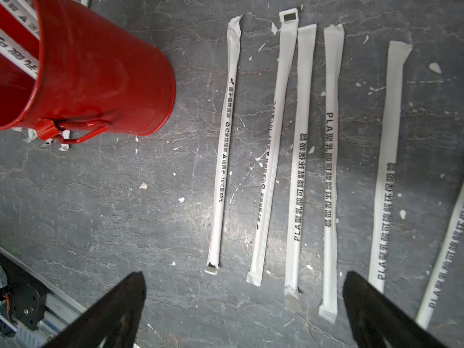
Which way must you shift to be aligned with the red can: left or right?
left

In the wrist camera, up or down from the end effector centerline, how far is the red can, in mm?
69 millimeters up

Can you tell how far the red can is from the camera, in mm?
145 millimeters

